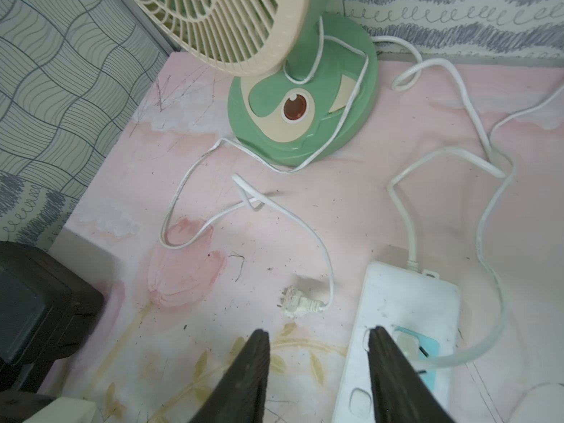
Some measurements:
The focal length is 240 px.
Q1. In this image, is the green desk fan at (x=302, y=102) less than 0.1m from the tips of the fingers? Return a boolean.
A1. False

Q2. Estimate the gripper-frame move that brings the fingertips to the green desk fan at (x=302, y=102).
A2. 0.019m to the left, 0.058m up and 0.256m forward

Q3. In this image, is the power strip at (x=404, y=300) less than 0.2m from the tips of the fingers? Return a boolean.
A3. True

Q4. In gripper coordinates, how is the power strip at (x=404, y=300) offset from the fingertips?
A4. 0.073m to the right, 0.071m down and 0.086m forward

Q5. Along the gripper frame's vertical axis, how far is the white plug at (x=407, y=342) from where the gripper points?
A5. 0.091m down

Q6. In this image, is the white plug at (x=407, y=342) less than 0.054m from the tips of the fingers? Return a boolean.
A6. False

